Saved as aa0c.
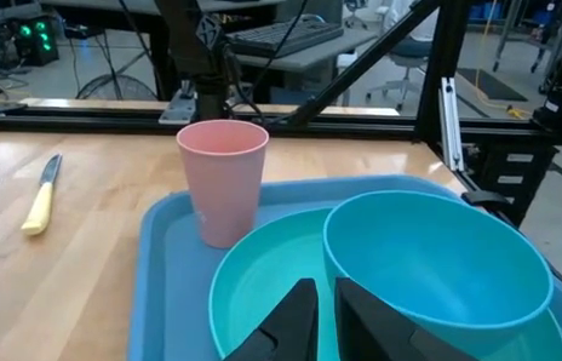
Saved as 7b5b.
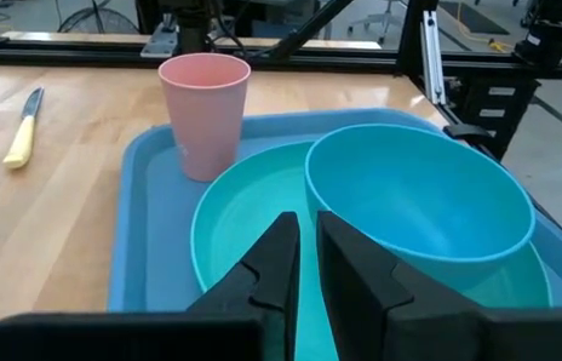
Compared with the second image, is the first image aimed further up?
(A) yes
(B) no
(A) yes
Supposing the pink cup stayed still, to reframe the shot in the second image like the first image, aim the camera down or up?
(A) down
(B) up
(B) up
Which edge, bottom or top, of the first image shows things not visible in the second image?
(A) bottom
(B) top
(B) top
